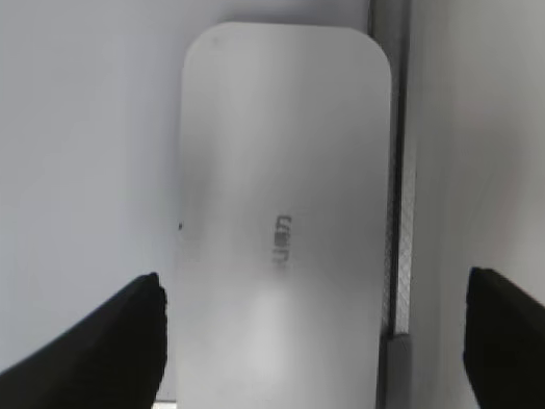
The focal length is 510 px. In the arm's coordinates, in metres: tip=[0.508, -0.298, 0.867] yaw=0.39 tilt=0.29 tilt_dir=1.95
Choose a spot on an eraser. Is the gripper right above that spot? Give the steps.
Eraser: pixel (281, 238)
Spot straight below the gripper: (312, 269)
Gap right in the picture ≈ -0.009 m
Gap up in the picture ≈ 0.009 m
Picture right, in the arm's axes = (cos(yaw), sin(yaw)) = (cos(0.39), sin(0.39)) = (0.925, 0.380)
Picture up, in the arm's axes = (-sin(yaw), cos(yaw)) = (-0.380, 0.925)
Move = gap right * picture right + gap up * picture up = -0.009 * (0.925, 0.380) + 0.009 * (-0.380, 0.925) = (-0.012, 0.005) m
Goal = tip + move = (0.508, -0.298) + (-0.012, 0.005) = (0.496, -0.293) m
Length of the move = sqrt((-0.012)^2 + 0.005^2) = 0.013 m
Lined up (within 0.02 m)? 0.013 < 0.02, so yes
